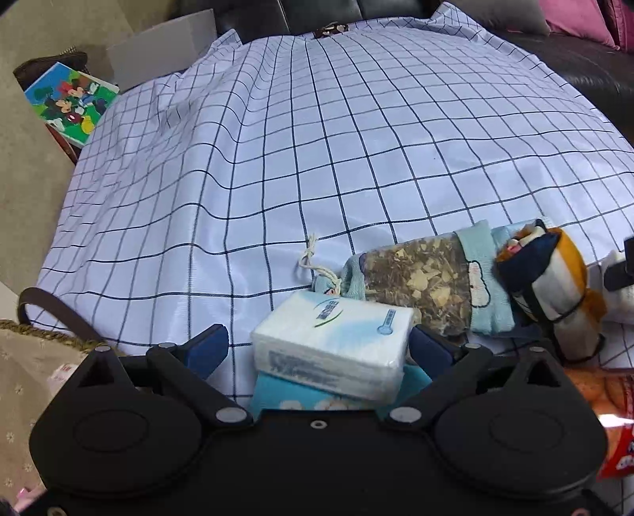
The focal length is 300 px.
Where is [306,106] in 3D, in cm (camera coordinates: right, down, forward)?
(-1.6, -19.0, 33.6)

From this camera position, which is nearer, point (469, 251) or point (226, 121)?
point (469, 251)

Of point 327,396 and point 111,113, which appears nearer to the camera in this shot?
point 327,396

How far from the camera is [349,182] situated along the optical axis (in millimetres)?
254

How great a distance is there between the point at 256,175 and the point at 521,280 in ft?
0.810

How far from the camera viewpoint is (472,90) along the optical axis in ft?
0.972

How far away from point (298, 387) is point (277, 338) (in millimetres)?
32

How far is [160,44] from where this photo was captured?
41.3cm

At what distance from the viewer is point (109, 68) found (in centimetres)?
70.2

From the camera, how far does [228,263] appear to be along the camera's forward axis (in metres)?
0.234

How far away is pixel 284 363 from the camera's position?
13.8 cm

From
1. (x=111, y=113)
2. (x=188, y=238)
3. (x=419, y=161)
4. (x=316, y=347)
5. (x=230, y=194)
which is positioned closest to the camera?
(x=316, y=347)

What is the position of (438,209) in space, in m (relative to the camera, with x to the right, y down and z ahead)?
(0.096, -0.040, 0.225)

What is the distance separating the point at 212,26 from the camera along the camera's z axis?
57.6 centimetres

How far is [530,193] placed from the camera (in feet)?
0.676

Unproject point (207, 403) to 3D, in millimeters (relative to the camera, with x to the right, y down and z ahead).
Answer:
(-27, 35, 61)

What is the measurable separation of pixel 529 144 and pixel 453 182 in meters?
0.110

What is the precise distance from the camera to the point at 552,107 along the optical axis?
0.255m

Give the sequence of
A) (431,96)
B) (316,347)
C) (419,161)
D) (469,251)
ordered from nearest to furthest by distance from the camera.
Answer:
(316,347) → (469,251) → (419,161) → (431,96)

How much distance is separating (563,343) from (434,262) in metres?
0.098

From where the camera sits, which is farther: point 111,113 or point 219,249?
point 111,113

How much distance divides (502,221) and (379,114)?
0.178m

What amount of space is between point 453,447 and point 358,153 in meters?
0.264
